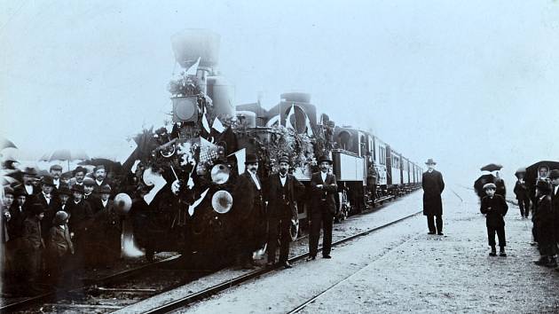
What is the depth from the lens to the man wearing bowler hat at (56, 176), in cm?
611.3
